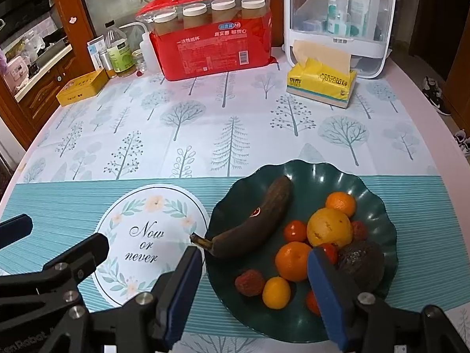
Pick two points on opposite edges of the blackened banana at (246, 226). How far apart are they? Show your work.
Actual size ≈ 12.6 cm
Opposite edges: (208, 252), (290, 197)
Size in pixels = √((290 - 208)² + (252 - 197)²) = 99 px
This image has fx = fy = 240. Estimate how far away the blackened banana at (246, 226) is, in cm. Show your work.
Distance = focal length · actual size / size in pixels = 240 · 12.6 / 99 = 30.5 cm
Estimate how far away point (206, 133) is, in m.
0.43
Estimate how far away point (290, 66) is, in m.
0.57
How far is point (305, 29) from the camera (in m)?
0.45
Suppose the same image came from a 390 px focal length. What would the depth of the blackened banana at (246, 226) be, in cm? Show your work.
Distance = focal length · actual size / size in pixels = 390 · 12.6 / 99 = 49.6 cm
